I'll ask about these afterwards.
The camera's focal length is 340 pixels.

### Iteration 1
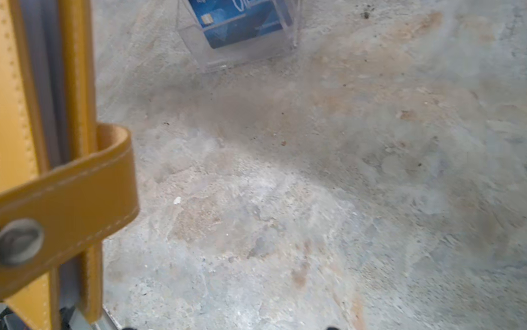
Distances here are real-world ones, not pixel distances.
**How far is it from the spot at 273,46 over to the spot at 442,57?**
0.134 m


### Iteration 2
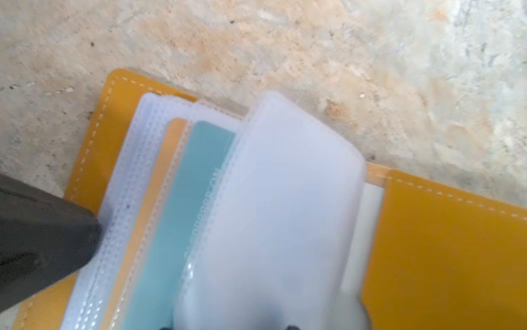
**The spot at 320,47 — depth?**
0.132 m

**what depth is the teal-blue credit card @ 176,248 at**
0.101 m

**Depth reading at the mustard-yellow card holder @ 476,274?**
0.112 m

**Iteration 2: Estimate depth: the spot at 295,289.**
0.102 m

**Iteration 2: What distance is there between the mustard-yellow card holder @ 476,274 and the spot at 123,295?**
0.107 m

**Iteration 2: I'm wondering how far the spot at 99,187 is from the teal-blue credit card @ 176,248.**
0.032 m

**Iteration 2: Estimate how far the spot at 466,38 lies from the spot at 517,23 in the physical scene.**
0.024 m

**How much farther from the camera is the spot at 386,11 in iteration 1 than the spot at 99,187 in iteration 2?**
0.154 m

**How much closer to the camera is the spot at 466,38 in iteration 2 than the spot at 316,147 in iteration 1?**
0.112 m

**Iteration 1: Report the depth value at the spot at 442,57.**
0.230 m

